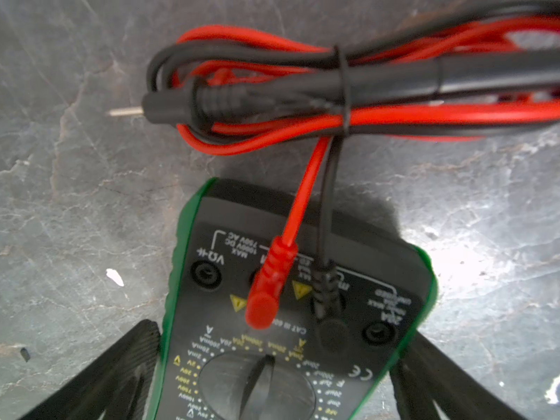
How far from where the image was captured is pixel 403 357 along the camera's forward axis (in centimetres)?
8.4

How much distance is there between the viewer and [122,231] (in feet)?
0.32

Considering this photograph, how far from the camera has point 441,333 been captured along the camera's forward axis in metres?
0.10

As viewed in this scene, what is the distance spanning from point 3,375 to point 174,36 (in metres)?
0.23

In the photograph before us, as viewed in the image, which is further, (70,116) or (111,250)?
(111,250)

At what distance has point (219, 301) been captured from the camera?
7.5cm

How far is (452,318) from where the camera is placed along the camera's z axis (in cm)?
10.0

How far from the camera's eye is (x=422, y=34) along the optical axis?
2.31 inches

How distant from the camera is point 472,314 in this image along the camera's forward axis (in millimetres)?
98

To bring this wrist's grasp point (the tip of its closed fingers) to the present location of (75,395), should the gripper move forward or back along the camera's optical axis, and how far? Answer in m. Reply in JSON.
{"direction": "back", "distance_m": 0.040}

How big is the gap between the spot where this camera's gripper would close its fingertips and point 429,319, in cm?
6.6

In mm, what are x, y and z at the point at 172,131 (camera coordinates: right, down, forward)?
(-37, -26, 79)

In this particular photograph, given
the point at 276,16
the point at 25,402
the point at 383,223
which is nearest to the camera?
the point at 276,16

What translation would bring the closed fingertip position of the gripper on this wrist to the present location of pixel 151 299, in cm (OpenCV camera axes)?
(-5.8, -0.7, 1.5)

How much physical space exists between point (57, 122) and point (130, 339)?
77 millimetres

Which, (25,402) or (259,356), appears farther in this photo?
(25,402)

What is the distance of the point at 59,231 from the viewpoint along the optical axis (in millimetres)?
101

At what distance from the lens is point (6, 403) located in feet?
0.55

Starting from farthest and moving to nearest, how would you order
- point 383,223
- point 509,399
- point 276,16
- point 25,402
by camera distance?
point 25,402 > point 509,399 > point 383,223 > point 276,16

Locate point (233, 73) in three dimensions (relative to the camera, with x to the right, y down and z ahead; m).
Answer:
(-0.014, -0.039, 0.069)

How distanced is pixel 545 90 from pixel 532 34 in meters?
0.03

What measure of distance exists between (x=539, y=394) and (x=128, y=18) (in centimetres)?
21.2

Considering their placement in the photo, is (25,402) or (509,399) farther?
(25,402)

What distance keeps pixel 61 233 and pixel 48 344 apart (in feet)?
0.27

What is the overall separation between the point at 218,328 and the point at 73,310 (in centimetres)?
9.9

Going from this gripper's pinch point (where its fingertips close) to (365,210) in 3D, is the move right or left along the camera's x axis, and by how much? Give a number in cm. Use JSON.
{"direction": "right", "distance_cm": 3.4}

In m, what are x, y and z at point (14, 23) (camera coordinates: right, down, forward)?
(-0.086, -0.056, 0.070)
